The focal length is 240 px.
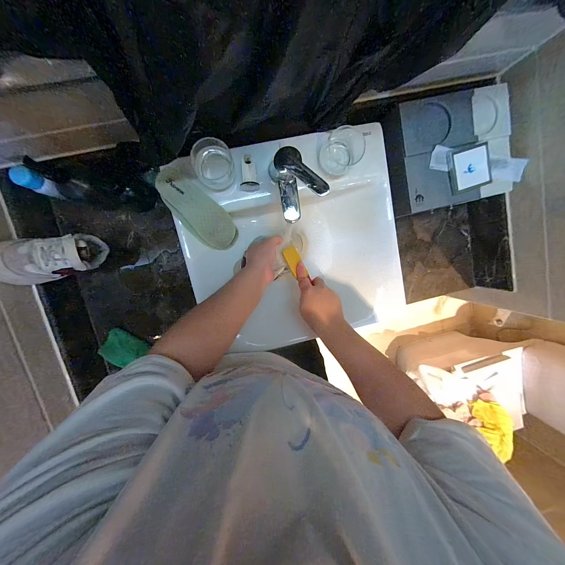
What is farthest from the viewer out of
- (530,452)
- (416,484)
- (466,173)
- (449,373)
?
(530,452)

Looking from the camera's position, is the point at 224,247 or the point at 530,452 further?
the point at 530,452

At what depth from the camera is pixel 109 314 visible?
61.5 centimetres

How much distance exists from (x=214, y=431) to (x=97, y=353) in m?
0.552

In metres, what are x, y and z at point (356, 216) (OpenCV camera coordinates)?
(0.179, -0.159, 0.571)

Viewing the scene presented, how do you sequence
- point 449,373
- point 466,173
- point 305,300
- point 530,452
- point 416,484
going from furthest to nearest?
point 530,452, point 449,373, point 466,173, point 305,300, point 416,484

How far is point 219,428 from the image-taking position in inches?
8.45

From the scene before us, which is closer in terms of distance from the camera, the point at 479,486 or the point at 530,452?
the point at 479,486

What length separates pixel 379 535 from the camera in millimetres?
169

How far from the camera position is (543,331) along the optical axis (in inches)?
48.35

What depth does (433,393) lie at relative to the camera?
106.6 centimetres

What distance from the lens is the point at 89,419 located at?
0.217 m

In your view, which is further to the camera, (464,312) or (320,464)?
(464,312)

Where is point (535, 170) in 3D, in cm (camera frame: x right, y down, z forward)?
(56.1, -24.8, 52.8)

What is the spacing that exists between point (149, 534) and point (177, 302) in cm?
55.4

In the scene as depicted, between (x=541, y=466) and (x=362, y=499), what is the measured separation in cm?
179.3

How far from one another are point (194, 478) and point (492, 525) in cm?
23.5

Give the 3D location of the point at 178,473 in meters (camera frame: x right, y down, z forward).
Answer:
(-0.077, 0.141, 0.176)

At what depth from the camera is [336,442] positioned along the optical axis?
0.728ft

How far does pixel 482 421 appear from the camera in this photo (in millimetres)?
950

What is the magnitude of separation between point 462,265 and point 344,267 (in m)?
0.417

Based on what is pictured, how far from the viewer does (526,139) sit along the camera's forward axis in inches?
20.59

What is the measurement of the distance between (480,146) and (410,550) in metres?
0.692
